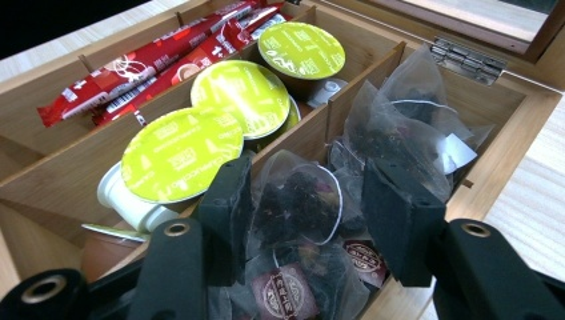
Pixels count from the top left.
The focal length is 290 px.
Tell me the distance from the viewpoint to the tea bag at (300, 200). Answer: ~12.3 centimetres
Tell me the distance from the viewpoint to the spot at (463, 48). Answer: ~15.2 centimetres
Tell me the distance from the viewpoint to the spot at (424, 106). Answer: ~14.8 centimetres
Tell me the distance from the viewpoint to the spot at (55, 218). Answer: ~14.6 centimetres
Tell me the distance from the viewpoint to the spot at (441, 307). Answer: ~6.4 centimetres
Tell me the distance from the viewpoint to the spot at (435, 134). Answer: ~14.3 centimetres
